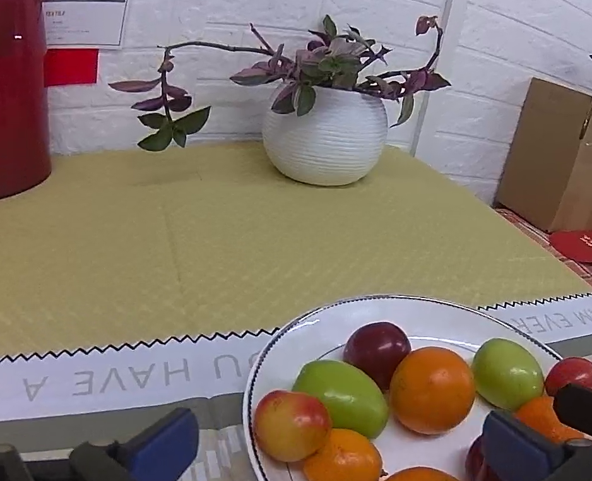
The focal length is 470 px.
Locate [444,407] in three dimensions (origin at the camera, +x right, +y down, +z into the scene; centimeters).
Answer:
(6.9, 7.8, 20.3)

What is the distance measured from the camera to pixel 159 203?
448mm

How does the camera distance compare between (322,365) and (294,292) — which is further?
(294,292)

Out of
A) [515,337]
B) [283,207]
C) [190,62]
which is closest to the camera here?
[515,337]

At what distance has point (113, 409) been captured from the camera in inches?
8.72

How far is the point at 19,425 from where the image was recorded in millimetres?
199

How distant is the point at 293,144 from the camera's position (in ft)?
1.626

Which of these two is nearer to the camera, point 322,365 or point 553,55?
point 322,365

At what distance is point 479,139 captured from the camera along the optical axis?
0.769 m

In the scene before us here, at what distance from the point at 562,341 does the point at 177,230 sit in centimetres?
33.6

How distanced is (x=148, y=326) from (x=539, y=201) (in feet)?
2.280

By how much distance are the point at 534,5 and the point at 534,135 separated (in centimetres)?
23.7

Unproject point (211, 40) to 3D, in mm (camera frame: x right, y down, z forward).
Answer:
(-111, -258, 558)

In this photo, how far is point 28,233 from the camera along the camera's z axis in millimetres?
371

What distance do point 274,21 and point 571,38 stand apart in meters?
0.562

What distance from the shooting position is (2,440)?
0.618ft

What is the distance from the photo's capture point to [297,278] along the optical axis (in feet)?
1.170

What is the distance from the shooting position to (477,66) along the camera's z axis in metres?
0.693

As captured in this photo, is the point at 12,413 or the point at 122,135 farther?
the point at 122,135

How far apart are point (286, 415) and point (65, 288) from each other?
0.211 m

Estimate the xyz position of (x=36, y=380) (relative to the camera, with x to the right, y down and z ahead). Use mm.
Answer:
(-149, 74, 229)

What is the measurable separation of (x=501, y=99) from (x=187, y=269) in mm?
646

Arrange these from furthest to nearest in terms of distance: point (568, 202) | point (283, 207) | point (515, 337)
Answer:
1. point (568, 202)
2. point (283, 207)
3. point (515, 337)
